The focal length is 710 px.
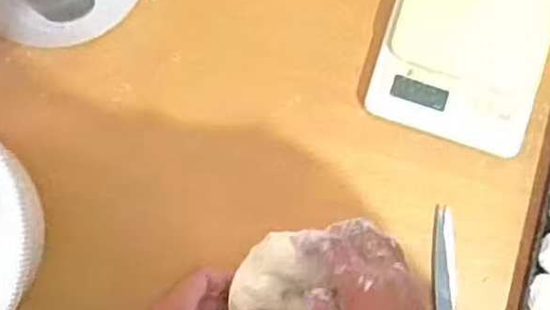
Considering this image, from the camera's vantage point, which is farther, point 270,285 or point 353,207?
point 353,207

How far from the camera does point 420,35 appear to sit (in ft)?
1.882

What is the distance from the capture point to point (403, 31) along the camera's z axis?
1.880 feet

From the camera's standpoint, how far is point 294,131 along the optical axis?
0.591 metres

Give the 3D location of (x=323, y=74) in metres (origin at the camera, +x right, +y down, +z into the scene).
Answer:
(0.041, -0.067, 0.593)

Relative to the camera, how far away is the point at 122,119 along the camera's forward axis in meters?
0.594

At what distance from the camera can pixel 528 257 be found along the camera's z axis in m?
0.572

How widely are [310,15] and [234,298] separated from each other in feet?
0.788

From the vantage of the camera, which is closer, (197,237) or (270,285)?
(270,285)

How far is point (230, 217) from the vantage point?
59.3 cm

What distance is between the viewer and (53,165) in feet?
1.926

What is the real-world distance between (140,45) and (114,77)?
1.32 inches

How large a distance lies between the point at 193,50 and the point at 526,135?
0.286 metres

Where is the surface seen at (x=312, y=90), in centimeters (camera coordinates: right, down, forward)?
(3.2, -5.3, 59.2)

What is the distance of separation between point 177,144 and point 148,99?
42 millimetres

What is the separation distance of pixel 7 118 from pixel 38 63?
4.9 cm

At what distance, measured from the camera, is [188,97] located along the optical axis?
59.6 centimetres

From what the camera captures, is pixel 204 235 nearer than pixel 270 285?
No

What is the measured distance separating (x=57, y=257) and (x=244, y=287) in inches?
6.04

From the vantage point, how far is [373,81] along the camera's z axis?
22.78 inches

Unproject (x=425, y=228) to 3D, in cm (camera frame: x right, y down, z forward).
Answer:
(12.6, 6.2, 58.4)
